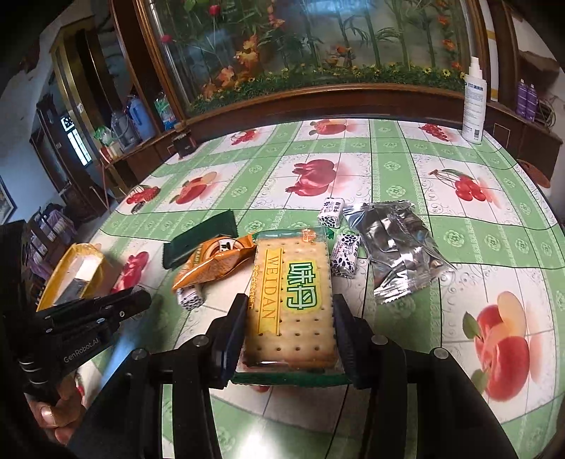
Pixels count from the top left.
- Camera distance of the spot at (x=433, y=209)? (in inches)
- 7.4 in
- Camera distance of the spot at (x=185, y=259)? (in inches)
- 8.6 in
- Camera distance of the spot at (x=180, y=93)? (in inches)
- 40.4 in
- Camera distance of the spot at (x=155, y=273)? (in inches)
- 8.6 in
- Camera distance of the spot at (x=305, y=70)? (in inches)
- 33.5 in
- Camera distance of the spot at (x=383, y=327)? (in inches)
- 5.2 in
